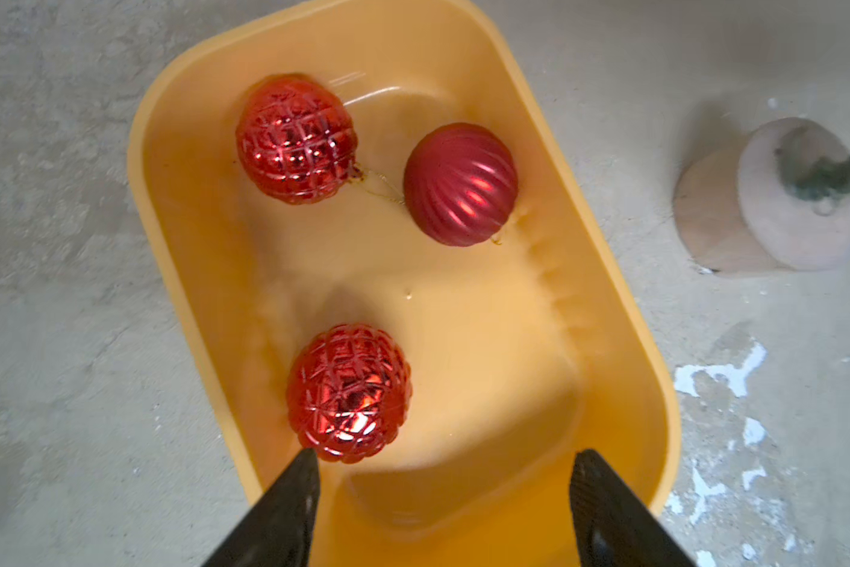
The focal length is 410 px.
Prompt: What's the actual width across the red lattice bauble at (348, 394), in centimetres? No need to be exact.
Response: About 5 centimetres.

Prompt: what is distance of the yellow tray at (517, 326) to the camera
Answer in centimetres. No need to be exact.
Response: About 23 centimetres.

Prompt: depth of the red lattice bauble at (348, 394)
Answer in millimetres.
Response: About 171 millimetres.

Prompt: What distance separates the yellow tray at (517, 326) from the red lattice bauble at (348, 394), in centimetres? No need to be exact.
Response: About 10 centimetres.

